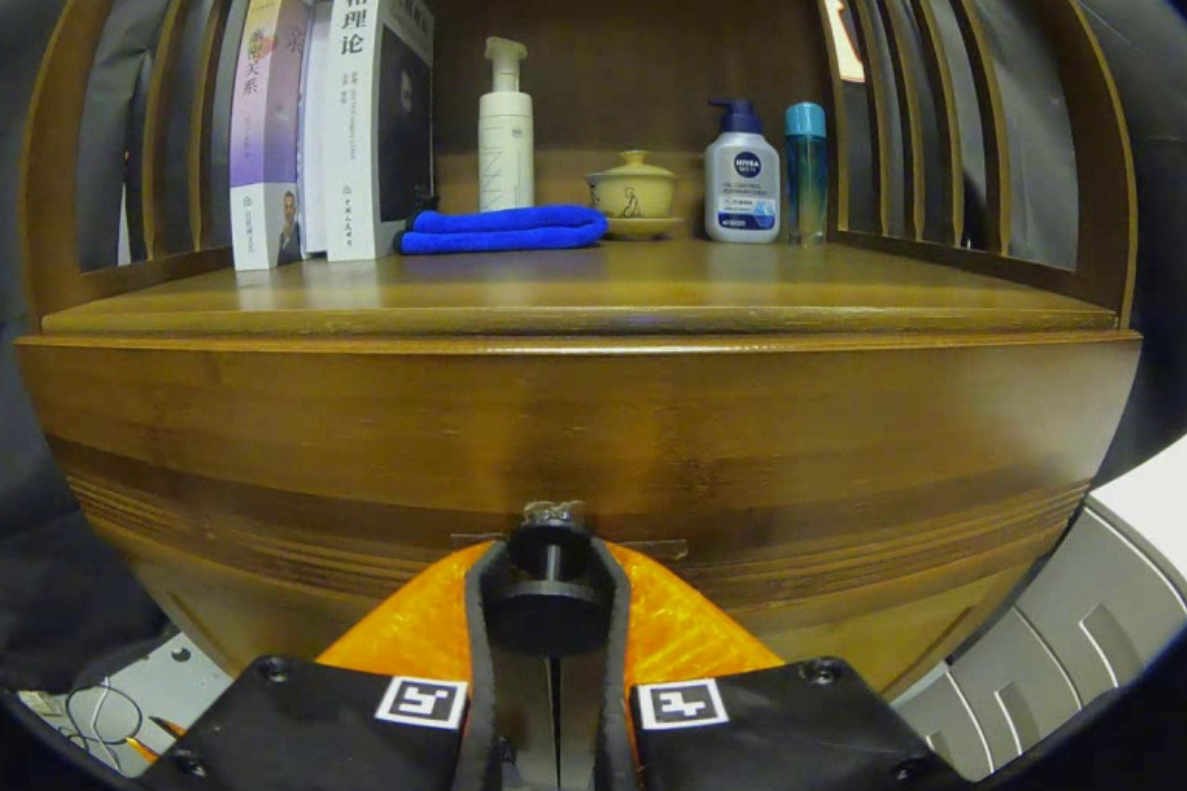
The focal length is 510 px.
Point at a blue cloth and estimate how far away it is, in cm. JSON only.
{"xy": [559, 225], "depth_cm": 32.3}
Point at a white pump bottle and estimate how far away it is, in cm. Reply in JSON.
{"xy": [505, 106], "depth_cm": 34.1}
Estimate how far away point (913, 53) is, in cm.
24.9
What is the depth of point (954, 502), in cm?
14.9
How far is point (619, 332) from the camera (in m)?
0.149
